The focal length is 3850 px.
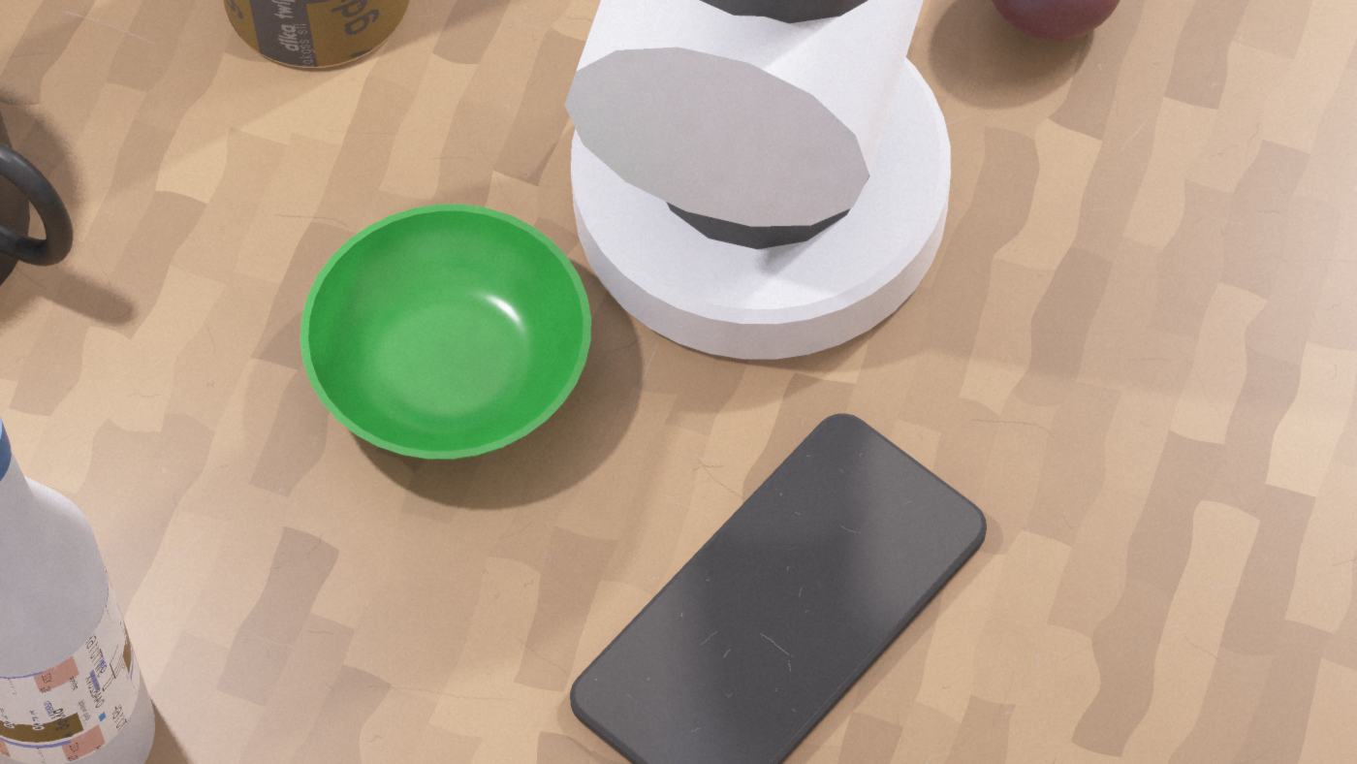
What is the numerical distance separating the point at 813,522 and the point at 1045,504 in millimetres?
86

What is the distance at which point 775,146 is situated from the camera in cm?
131.5

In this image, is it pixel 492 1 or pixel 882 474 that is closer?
pixel 882 474

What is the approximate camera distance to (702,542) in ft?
4.594

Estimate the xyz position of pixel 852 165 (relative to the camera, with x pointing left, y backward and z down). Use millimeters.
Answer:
(-59, -1312, -74)

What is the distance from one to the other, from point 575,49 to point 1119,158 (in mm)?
216

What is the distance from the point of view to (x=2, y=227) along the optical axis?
143.1cm

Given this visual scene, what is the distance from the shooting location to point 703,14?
4.211 ft

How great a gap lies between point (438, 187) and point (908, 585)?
24.6cm

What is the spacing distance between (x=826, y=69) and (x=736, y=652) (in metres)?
0.220

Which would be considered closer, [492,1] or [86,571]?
[86,571]

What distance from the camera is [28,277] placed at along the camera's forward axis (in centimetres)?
145.7

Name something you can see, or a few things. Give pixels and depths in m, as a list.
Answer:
- bowl [445, 332]: 1.439 m

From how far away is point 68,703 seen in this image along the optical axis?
1.282 meters

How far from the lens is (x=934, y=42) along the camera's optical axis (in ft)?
4.924

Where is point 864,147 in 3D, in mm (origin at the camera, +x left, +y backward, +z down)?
(-63, -1305, -79)

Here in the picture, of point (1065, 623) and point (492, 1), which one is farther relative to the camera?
point (492, 1)

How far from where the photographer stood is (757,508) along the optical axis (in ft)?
4.584
